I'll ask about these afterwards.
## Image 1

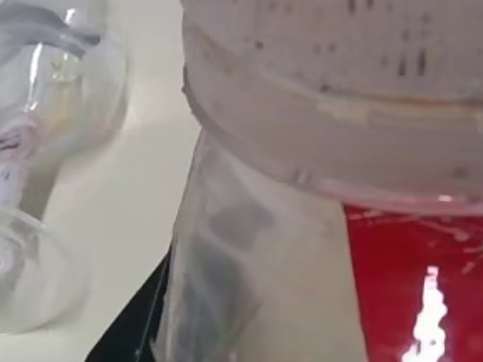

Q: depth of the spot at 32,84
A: Approx. 30.9 cm
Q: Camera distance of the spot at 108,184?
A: Approx. 32.0 cm
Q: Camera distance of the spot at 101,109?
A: Approx. 33.8 cm
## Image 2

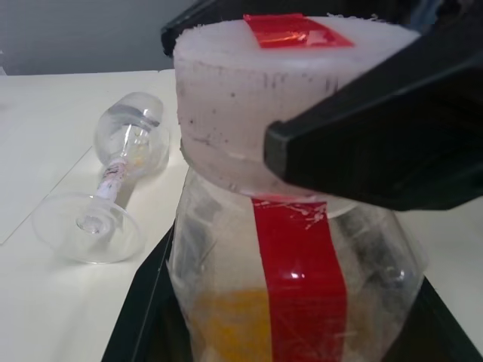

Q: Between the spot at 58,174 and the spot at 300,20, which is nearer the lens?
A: The spot at 300,20
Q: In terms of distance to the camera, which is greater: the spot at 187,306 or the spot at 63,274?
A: The spot at 63,274
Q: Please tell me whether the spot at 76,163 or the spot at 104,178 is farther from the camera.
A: The spot at 76,163
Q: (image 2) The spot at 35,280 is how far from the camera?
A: Approx. 22.1 cm
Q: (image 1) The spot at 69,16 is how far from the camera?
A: Approx. 33.0 cm
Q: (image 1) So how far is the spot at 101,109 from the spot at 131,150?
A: Approx. 2.5 cm
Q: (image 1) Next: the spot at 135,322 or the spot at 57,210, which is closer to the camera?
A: The spot at 135,322
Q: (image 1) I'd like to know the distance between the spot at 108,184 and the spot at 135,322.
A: Approx. 25.2 cm
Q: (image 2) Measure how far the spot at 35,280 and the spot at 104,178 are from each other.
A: Approx. 9.1 cm
